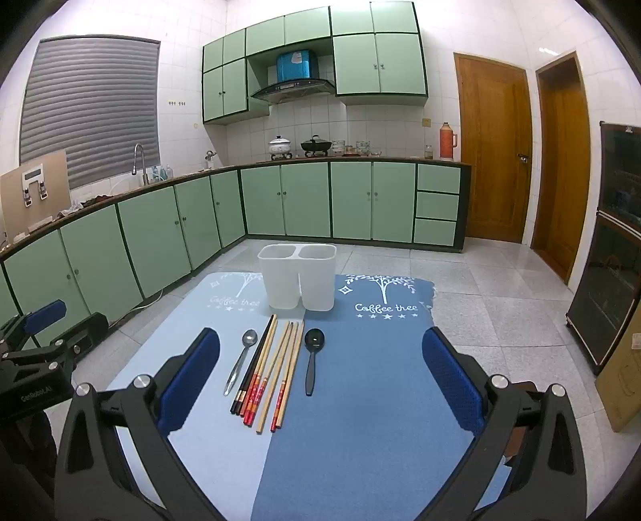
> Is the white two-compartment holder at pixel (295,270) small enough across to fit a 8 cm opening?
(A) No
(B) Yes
A
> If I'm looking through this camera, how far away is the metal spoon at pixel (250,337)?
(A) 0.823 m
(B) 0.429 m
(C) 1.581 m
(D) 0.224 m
B
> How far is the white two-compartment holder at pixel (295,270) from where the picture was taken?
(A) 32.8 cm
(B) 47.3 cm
B
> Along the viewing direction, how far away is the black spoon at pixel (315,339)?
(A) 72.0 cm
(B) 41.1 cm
B
